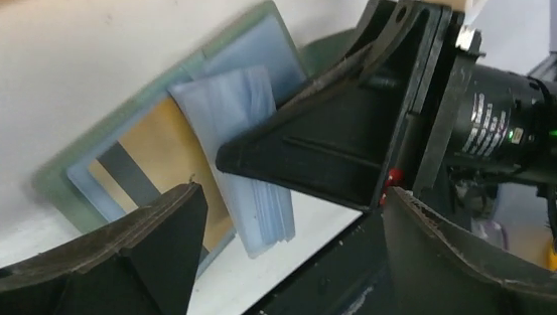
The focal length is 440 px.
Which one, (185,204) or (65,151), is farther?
(65,151)

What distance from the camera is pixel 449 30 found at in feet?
0.607

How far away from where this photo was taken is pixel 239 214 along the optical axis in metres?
0.232

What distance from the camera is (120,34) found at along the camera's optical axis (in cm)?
20.8

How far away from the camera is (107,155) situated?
0.698 ft

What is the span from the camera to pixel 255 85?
9.50 inches

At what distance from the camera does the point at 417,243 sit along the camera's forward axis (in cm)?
9.9

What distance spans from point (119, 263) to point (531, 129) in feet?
0.662

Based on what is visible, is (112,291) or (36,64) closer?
(112,291)

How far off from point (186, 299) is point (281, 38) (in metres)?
0.186

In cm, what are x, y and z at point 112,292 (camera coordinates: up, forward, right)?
(-2.5, 8.4, -3.1)

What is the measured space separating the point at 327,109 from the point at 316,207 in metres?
0.135

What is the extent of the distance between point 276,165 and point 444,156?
8.6 centimetres

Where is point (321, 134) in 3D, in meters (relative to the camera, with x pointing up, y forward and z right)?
(0.011, 0.207, 0.021)

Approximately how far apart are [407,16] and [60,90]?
154 mm

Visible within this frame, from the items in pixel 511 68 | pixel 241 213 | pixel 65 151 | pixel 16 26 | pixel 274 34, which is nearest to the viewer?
pixel 16 26

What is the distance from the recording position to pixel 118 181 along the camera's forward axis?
0.218 meters

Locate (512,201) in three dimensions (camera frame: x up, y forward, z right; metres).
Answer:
(-0.062, 0.591, 0.327)

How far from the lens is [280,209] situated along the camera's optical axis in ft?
0.798

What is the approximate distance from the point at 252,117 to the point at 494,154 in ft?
0.412

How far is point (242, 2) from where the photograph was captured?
25.1 centimetres

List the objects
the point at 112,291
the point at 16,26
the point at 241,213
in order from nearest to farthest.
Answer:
the point at 112,291 < the point at 16,26 < the point at 241,213
